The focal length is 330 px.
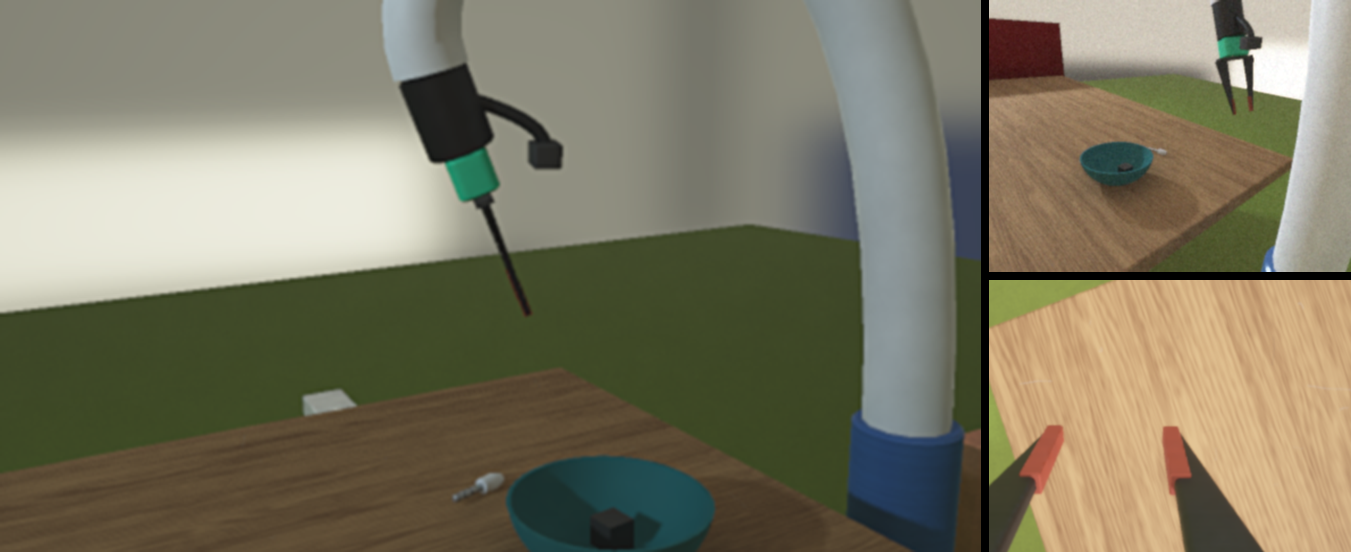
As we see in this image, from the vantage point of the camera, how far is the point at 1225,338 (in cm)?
24.3

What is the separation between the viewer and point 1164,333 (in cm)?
24.3

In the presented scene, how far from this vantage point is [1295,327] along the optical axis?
0.794ft

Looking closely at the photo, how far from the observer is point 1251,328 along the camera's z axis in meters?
0.242

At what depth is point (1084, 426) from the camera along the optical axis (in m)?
0.248

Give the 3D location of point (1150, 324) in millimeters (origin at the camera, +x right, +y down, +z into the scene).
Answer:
(-15, -67, 242)

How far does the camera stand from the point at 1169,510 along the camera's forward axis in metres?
0.253

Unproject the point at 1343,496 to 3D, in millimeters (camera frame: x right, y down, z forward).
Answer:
(121, 56, 251)

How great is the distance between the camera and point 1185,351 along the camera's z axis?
244 millimetres

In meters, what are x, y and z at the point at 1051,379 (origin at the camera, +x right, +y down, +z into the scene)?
(-0.090, -0.027, 0.246)

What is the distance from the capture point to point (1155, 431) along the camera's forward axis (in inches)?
9.78

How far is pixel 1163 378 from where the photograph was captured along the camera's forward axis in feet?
0.805
